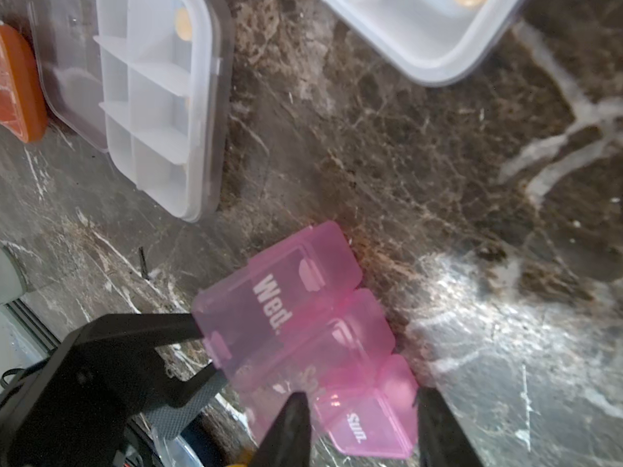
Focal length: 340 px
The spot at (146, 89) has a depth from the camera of 15.3 centimeters.
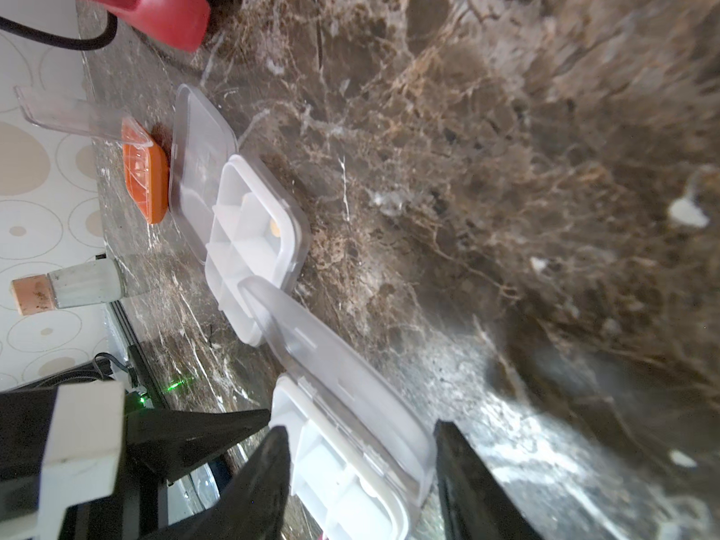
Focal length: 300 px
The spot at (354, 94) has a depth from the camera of 11.8 centimeters.
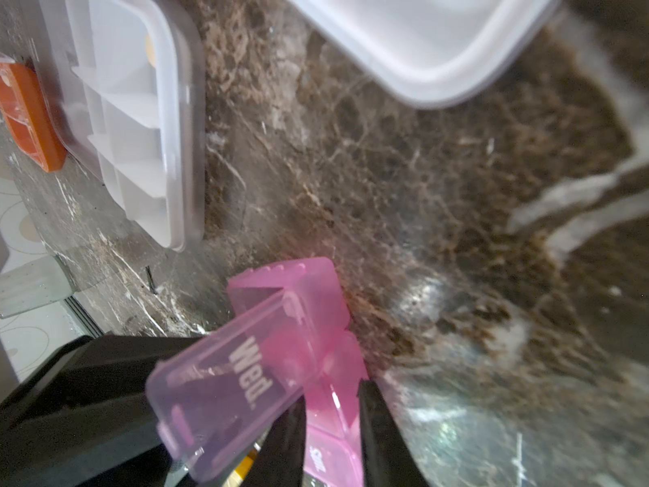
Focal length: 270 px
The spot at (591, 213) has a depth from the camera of 5.2 centimeters.
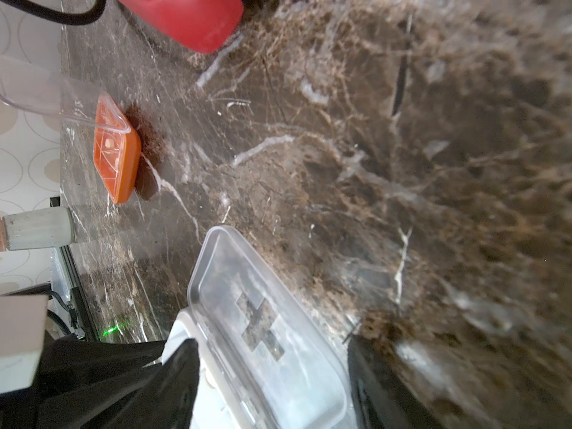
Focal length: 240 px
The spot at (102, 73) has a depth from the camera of 23.3 centimeters.
